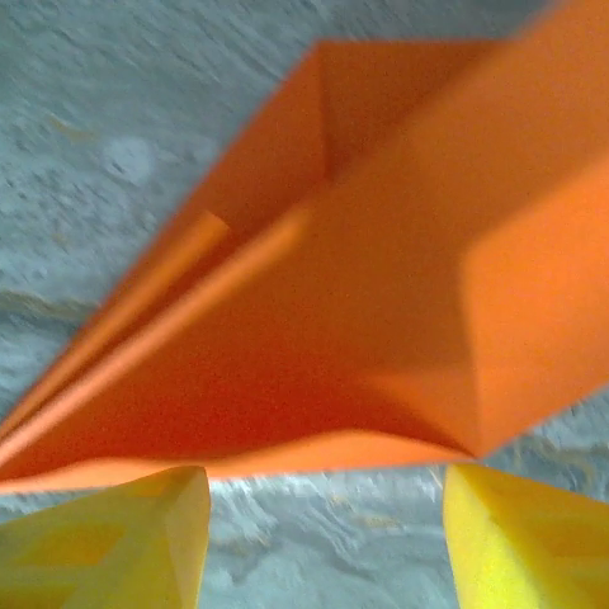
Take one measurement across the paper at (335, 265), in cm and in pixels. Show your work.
Actual span ≈ 10.6 cm
Edges: (319, 43), (351, 468)
Apparent span = √((351 - 319)² + (468 - 43)²) = 426 px
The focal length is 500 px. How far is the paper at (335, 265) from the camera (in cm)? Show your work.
Depth = focal length · actual span / apparent span = 500 · 10.6 / 426 = 12.4 cm
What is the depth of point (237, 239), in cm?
11.6
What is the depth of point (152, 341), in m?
0.117
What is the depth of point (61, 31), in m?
0.104
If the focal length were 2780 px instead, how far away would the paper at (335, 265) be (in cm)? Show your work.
Depth = focal length · actual span / apparent span = 2780 · 10.6 / 426 = 69.2 cm
